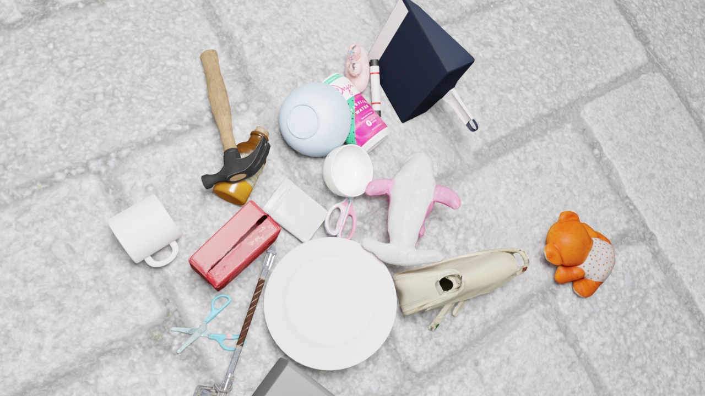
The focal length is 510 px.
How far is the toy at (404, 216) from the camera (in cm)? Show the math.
Edge pixels: (414, 153), (413, 266)
True size: about 22.5 cm
Size in pixels = sqrt((414 - 413)^2 + (266 - 153)^2) = 113 px
Depth = focal length * true size / size in pixels = 510 * 22.5 / 113 = 101.5 cm
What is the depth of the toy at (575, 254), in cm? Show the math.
Edge pixels: (548, 230), (607, 277)
True size: about 16.6 cm
Size in pixels = sqrt((607 - 548)^2 + (277 - 230)^2) = 75 px
Depth = focal length * true size / size in pixels = 510 * 16.6 / 75 = 112.9 cm
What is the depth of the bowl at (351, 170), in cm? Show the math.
Edge pixels: (348, 144), (347, 197)
True size: about 10.6 cm
Size in pixels = sqrt((348 - 347)^2 + (197 - 144)^2) = 53 px
Depth = focal length * true size / size in pixels = 510 * 10.6 / 53 = 102.0 cm
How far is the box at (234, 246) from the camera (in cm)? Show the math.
Edge pixels: (203, 278), (268, 215)
True size: about 16.4 cm
Size in pixels = sqrt((268 - 203)^2 + (278 - 215)^2) = 91 px
Depth = focal length * true size / size in pixels = 510 * 16.4 / 91 = 91.9 cm
